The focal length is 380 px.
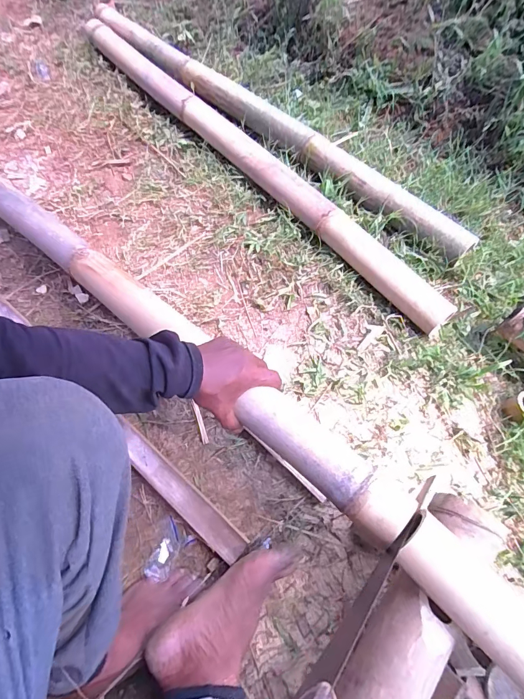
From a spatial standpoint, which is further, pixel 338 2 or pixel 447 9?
pixel 338 2

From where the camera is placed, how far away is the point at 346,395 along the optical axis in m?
0.700

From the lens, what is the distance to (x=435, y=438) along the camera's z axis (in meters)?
0.656

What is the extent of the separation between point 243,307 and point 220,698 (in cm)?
61.5

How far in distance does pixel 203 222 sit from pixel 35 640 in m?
0.843

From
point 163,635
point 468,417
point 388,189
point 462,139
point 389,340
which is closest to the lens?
point 163,635

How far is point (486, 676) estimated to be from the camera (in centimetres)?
48.7

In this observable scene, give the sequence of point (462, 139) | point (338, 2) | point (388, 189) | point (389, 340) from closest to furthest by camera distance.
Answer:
point (389, 340), point (388, 189), point (462, 139), point (338, 2)

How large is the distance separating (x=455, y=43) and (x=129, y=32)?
1099 millimetres

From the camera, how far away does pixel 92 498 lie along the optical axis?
29.6 centimetres

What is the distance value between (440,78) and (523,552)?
3.899 feet

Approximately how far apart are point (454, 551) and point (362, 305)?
0.500m

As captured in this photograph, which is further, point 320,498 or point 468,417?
point 468,417

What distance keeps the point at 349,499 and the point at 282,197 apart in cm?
72.6

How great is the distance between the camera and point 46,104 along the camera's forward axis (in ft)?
3.945

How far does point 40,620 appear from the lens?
0.921 ft

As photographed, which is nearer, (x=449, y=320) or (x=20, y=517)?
(x=20, y=517)

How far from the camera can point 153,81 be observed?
1178 mm

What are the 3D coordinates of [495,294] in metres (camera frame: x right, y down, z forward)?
(0.513, -0.120, 0.831)

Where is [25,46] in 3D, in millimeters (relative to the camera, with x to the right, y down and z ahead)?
(-883, -1132, 1410)

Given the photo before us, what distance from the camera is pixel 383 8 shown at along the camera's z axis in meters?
1.184

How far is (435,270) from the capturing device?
814mm

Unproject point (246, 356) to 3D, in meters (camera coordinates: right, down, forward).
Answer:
(-0.021, 0.010, 0.509)
